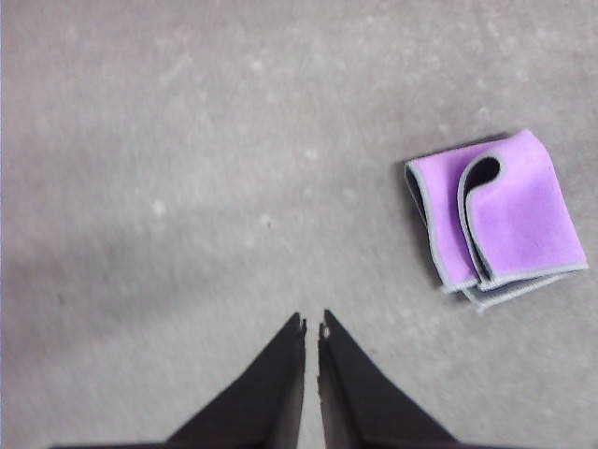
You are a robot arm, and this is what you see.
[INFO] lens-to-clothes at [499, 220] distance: 36.1 cm
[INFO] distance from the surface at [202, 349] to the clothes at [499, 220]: 26.0 cm
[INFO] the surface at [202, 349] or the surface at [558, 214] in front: The surface at [202, 349]
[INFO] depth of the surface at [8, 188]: 29.5 cm
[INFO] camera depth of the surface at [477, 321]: 34.6 cm
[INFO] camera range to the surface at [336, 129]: 36.5 cm
